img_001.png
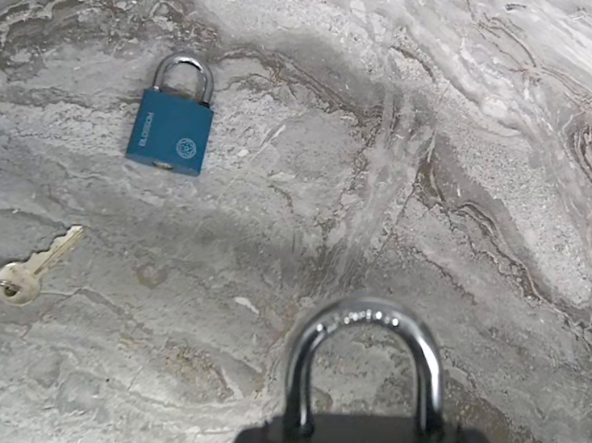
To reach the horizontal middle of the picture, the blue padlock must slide right.
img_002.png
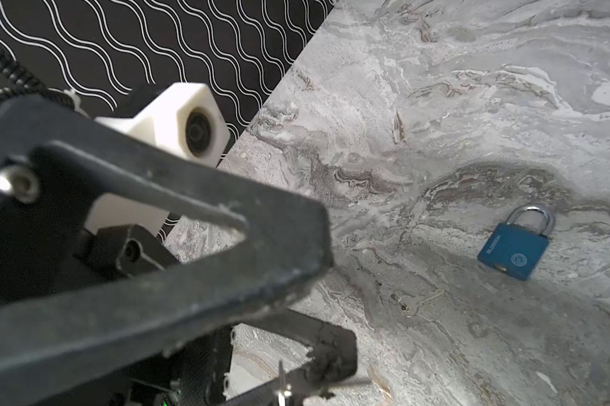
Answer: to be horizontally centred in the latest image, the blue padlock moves left.
